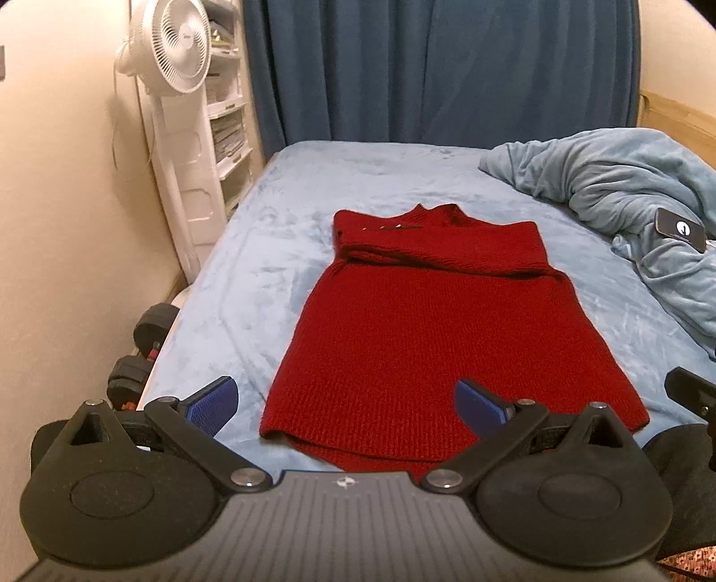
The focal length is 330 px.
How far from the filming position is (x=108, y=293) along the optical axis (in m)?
0.797

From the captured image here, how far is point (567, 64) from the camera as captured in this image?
1.074m

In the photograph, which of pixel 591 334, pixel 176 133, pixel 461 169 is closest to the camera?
pixel 591 334

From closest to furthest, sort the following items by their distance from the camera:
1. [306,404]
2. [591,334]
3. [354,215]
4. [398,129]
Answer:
[306,404] → [591,334] → [354,215] → [398,129]

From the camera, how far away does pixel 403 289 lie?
530 mm

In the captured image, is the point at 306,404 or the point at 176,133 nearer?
the point at 306,404

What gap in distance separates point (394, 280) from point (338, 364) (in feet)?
0.703

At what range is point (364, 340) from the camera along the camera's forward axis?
0.431 metres

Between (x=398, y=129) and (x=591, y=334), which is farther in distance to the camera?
(x=398, y=129)

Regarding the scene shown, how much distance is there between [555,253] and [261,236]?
669mm

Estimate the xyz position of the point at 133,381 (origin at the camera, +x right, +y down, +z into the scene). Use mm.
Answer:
(-555, 206, 715)

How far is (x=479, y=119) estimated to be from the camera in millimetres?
1310

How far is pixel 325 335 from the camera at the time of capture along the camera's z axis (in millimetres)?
433

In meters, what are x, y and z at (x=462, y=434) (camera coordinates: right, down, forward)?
(0.119, 0.139, 0.317)

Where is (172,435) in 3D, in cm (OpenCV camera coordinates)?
(-4.5, 3.4, 7.3)

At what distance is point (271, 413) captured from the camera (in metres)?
0.324

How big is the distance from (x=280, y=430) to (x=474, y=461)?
277mm

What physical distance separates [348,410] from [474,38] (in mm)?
1574

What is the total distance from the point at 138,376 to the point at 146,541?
87.2cm

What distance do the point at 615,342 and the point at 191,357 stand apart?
0.681 m

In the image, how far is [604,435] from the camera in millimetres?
72

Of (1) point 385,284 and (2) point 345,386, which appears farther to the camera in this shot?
(1) point 385,284

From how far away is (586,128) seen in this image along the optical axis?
1.263m
